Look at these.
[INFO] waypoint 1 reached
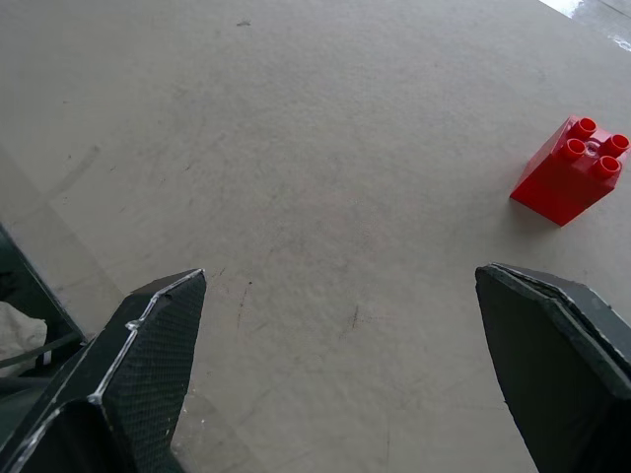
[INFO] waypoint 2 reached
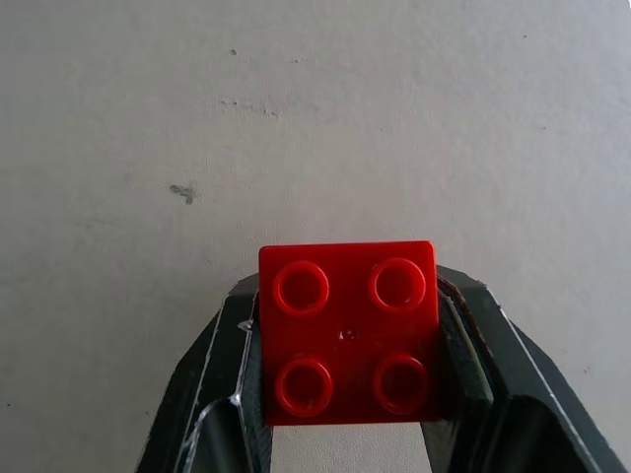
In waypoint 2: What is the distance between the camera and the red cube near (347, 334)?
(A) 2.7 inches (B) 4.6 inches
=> A
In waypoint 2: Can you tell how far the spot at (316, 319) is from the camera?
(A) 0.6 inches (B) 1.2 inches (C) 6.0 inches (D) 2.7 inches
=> D
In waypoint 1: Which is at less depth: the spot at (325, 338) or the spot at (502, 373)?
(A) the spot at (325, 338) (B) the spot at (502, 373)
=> B
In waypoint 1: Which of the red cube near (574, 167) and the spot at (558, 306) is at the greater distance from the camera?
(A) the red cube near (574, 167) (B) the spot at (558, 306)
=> A
